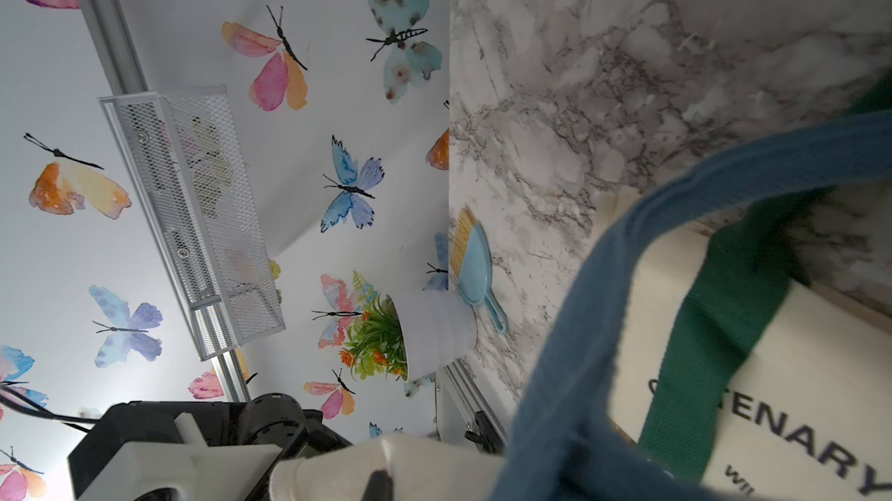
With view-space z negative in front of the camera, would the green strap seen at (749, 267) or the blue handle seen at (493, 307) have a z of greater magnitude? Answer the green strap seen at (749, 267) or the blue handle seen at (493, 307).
The blue handle
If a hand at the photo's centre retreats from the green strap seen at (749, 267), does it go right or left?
Left
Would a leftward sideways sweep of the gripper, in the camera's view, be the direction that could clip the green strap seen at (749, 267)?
No
